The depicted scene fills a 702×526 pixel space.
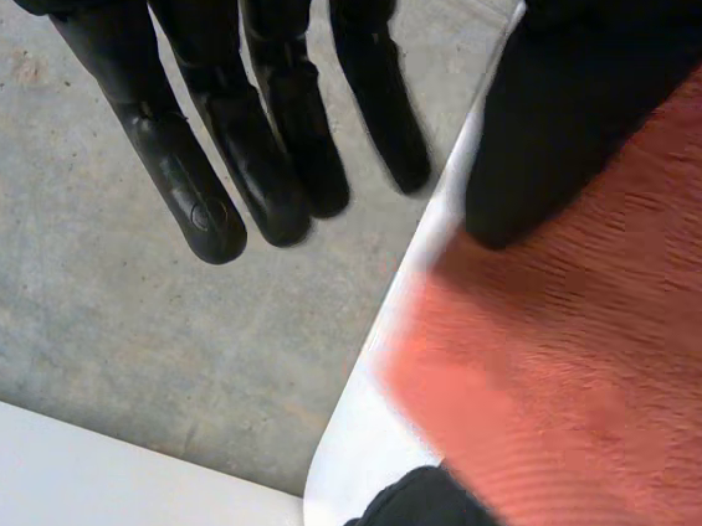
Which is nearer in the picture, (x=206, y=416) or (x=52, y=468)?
(x=52, y=468)

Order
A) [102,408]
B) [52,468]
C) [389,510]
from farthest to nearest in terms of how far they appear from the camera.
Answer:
[102,408]
[52,468]
[389,510]

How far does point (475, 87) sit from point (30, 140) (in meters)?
0.446

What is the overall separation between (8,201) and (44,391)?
0.199 metres

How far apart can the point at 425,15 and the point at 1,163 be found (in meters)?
0.441

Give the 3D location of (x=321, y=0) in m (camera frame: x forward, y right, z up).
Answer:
(0.474, -0.029, 0.259)

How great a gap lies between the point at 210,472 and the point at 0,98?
16.82 inches

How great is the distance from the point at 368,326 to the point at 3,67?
43.7 centimetres

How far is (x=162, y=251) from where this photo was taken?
496 millimetres

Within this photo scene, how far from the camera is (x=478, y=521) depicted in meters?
0.124

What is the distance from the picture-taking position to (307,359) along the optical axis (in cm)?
53.7

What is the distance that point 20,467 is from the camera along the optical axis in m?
0.423

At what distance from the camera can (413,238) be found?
52.1cm

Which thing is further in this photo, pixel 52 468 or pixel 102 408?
pixel 102 408

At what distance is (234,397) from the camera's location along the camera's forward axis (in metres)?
0.534

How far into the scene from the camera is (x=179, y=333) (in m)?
0.514

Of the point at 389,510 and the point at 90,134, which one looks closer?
the point at 389,510

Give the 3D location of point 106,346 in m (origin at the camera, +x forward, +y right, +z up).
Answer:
(0.506, -0.255, -0.088)

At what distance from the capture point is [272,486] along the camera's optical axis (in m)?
0.554

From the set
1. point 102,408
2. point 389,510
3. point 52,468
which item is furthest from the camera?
point 102,408

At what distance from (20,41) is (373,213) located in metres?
0.373

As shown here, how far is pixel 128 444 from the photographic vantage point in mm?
512

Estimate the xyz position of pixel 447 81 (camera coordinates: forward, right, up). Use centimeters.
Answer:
(50.5, 10.1, 19.0)
